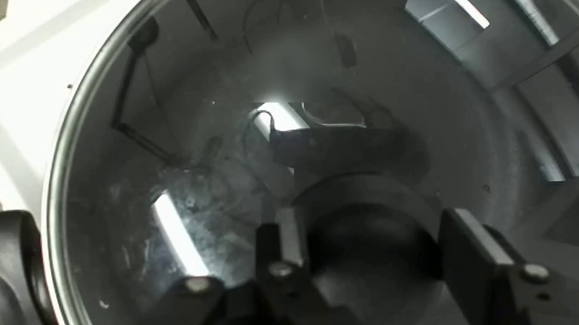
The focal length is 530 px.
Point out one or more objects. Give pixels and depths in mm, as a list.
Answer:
- black loop handle (24, 313): 246 mm
- dark knob (374, 254): 166 mm

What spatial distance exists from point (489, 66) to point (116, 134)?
0.523 feet

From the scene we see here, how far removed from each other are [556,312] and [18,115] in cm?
32.2

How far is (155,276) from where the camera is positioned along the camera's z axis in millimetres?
223

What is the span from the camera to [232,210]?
0.22m

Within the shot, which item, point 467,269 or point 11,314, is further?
point 11,314

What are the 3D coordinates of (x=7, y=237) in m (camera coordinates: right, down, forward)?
(-0.131, 0.035, 0.243)

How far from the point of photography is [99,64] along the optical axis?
0.22 m

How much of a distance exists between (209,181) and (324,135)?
52mm

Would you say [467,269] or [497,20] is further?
[497,20]

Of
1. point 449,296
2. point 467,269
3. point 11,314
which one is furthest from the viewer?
point 11,314

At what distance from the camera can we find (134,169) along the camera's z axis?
22.8 cm

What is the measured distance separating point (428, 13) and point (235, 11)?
0.08 metres

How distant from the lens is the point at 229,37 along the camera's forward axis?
0.23 metres

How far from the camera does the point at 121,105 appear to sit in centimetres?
22.7

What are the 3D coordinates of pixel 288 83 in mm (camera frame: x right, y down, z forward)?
(-1, -33, 225)

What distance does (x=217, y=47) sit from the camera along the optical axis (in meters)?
0.23

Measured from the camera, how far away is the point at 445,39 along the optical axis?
22.7 cm
